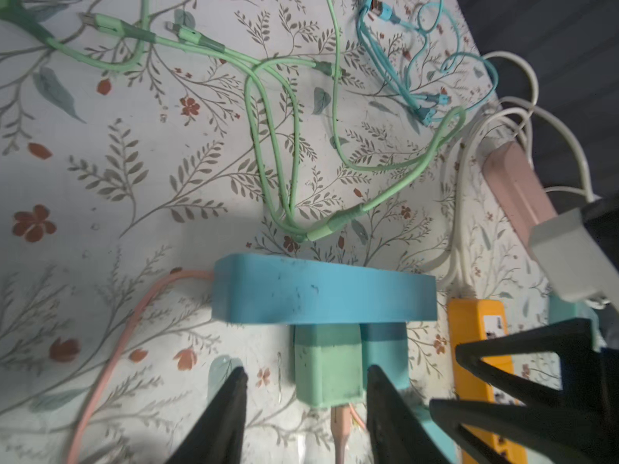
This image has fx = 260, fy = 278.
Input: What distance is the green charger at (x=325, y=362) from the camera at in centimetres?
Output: 15.8 cm
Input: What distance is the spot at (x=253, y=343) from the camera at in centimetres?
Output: 16.9 cm
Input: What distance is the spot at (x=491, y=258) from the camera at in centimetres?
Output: 33.7 cm
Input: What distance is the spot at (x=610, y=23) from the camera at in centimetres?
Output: 37.5 cm
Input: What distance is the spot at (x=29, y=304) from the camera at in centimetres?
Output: 12.1 cm
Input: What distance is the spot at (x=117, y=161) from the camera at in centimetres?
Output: 15.0 cm
